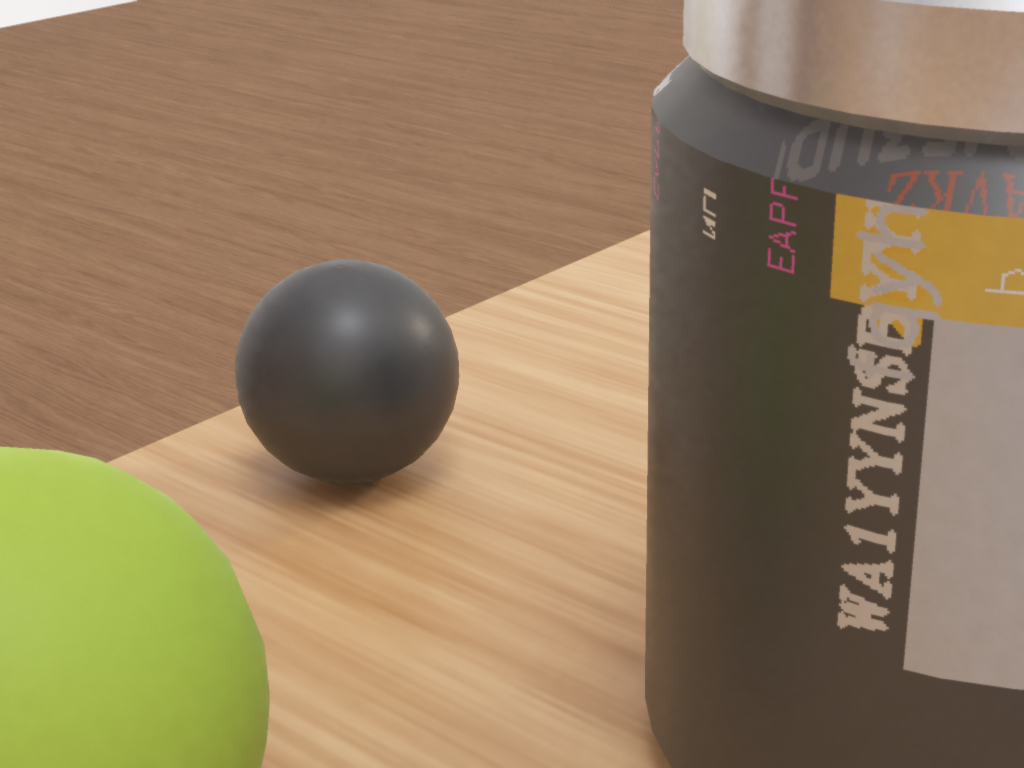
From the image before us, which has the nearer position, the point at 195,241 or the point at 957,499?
the point at 957,499

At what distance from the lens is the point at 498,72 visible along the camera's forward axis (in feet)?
13.815

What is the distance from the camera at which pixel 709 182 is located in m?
0.171

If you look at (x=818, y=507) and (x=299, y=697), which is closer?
(x=818, y=507)

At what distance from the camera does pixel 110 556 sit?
168mm

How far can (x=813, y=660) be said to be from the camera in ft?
0.584

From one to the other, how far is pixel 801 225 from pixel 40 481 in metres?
0.085

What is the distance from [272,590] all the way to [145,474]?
51 millimetres

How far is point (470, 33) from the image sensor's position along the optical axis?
4.653 meters

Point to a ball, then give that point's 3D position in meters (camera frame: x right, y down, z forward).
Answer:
(347, 371), at (-0.027, -0.002, 0.271)

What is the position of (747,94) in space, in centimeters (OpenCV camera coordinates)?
(2.5, -3.0, 17.0)

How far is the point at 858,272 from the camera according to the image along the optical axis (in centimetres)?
15.8

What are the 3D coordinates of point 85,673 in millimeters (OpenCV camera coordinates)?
(-42, 28, 159)

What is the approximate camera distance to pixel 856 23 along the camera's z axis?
153 millimetres

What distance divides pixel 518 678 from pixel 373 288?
0.076 m

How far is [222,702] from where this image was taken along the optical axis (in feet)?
0.563

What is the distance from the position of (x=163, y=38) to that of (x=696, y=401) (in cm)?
472.9
